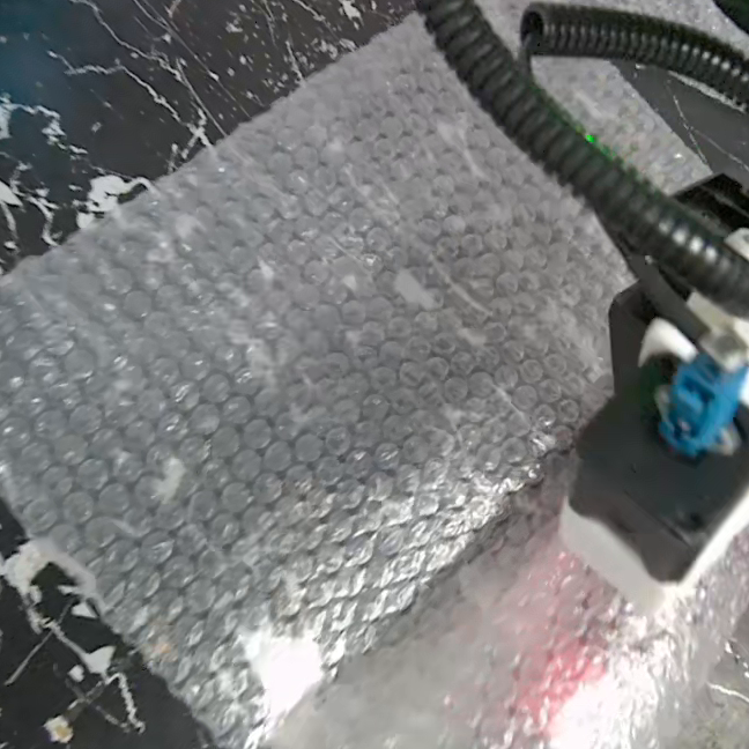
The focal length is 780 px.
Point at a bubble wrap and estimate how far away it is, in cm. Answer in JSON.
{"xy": [260, 394], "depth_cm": 27.9}
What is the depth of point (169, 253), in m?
0.286
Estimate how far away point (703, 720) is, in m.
0.286
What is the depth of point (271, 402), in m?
0.279
